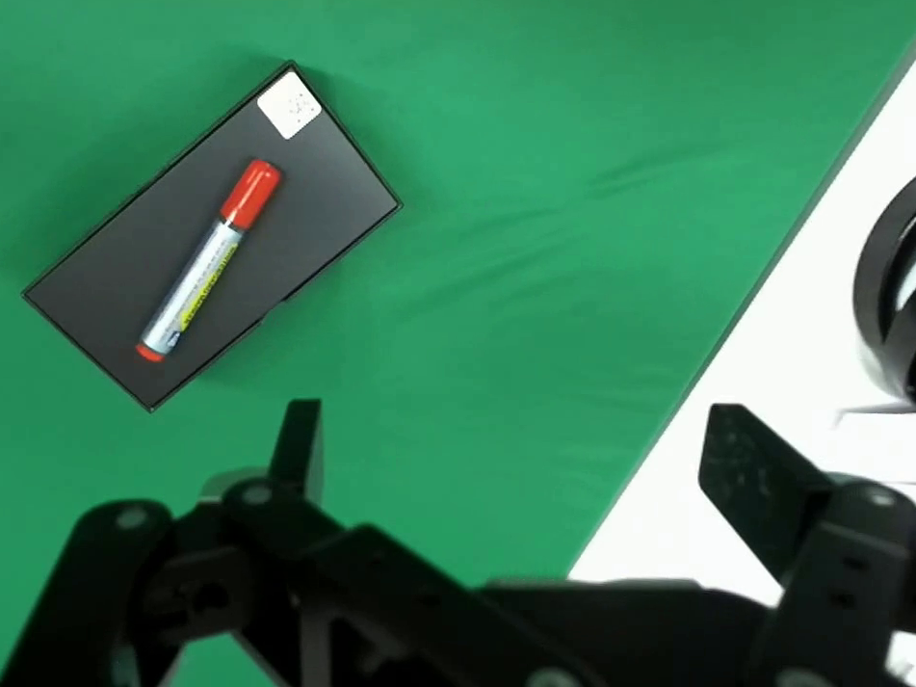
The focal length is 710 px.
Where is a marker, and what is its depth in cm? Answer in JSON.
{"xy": [258, 182], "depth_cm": 38.2}
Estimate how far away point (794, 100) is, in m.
0.510
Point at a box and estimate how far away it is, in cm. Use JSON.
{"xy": [99, 293], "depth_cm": 40.4}
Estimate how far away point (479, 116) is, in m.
0.477
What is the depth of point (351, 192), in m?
0.404
